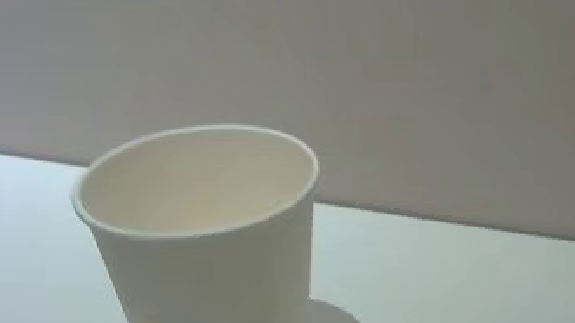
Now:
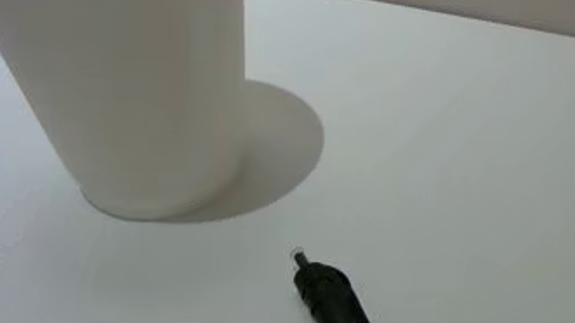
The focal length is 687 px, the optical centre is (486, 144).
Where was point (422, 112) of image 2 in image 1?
[458, 322]
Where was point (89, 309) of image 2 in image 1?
out of view
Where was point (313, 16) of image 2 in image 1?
[360, 235]
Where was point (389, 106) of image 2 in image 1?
[429, 318]
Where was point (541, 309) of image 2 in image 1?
out of view
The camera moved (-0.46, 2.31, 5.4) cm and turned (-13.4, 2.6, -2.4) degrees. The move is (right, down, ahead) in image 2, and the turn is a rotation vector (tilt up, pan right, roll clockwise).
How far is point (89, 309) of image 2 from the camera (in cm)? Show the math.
Same point in image 1: out of view, so can't triangulate
Depth ≈ 24.1 cm
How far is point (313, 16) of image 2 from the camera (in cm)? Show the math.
Same point in image 1: (360, 235)
Lens distortion: small
Corrected for the turn = (360, 235) rotated by (13.4, -2.6, 2.4) degrees = (327, 68)
Shift in y = 68 - 16 = 52 px
Pixels from centre = 68 - 144 = -76 px
Depth = (focal length × move down - pixels from centre × move ahead) / shift = (687 × 2.31 - (-76) × 5.4) / 52 = (1586.97 - (-410.4)) / 52 = 1997.37 / 52 = 38.4 cm
